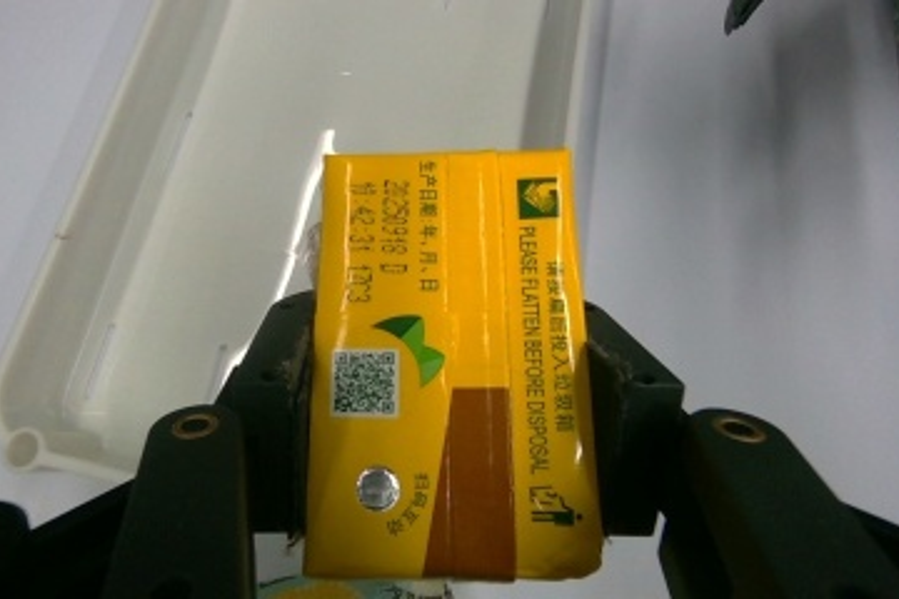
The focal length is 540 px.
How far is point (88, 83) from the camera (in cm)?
29.7
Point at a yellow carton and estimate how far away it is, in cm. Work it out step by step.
Position in the image: (453, 485)
Opposite edges: (315, 364), (585, 364)
Apparent size = 585 − 315 = 270 px
Real size ≈ 4.2 cm
Distance = focal length × real size ÷ apparent size = 540 × 4.2 ÷ 270 = 8.4 cm
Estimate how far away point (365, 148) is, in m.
0.268
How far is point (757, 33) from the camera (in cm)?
27.0
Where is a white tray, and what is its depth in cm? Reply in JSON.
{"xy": [268, 81], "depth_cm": 28.6}
